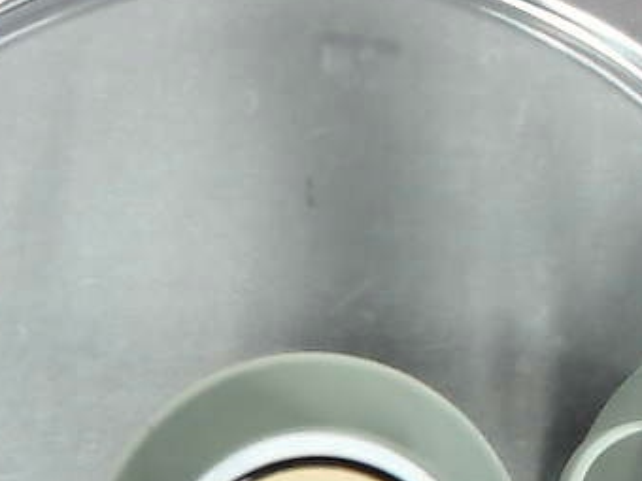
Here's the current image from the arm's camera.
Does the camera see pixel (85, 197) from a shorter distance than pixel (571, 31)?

no

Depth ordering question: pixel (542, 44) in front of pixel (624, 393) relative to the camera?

yes

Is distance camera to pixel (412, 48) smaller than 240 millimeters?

no

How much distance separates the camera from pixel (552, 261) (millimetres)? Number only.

441

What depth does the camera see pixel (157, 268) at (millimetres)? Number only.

433

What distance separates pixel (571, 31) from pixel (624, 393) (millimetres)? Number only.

257

